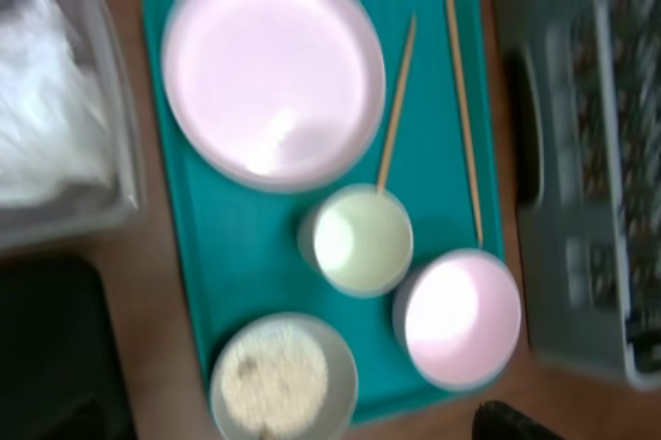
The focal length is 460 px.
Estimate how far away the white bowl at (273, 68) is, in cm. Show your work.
Actual size ~ 18.5 cm
Opposite edges: (168, 95), (384, 95)
Size in pixels = 384 - 168 = 216 px
Distance from the camera = focal length * actual size / size in pixels = 460 * 18.5 / 216 = 39.4 cm
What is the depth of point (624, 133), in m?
0.474
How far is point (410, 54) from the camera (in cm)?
42.6
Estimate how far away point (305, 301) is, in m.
0.413
